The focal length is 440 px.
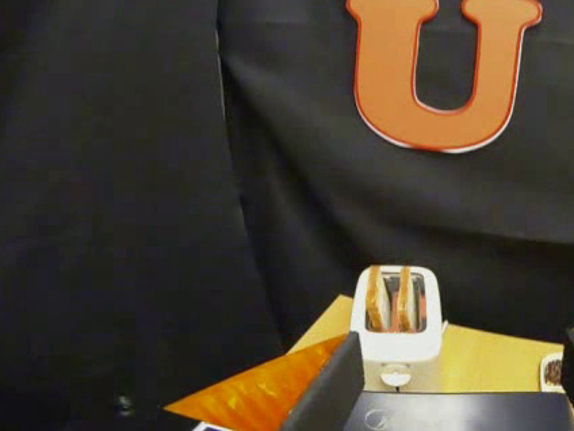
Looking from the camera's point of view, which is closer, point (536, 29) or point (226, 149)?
point (536, 29)

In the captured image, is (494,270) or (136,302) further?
(136,302)

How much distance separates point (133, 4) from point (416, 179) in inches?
23.03

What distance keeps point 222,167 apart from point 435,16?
1.594 feet

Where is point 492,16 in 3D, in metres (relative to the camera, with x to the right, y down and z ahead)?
(0.283, -0.336, 0.521)

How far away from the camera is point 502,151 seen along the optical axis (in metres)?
0.607

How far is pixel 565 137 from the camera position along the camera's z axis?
0.543m

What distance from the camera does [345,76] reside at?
2.275 ft

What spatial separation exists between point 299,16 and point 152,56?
268mm

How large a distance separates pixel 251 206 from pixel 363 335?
0.457m

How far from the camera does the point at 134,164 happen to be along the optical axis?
0.709 meters

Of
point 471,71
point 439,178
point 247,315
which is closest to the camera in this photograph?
point 471,71

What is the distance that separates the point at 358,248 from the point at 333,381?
706 mm

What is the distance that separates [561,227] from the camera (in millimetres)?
591

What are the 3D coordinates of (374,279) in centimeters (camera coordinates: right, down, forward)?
(11.6, 10.1, 58.6)

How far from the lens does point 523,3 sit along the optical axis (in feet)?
1.593

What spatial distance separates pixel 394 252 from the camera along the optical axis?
77.6 cm

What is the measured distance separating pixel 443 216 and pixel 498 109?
0.741ft

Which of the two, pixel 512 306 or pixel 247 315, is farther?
pixel 247 315

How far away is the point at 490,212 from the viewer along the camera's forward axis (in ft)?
2.122

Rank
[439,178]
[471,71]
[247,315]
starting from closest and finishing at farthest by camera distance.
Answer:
[471,71] < [439,178] < [247,315]

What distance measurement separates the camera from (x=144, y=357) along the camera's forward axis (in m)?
0.813

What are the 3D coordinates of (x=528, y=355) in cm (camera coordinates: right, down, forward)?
(34.8, 26.6, 57.0)
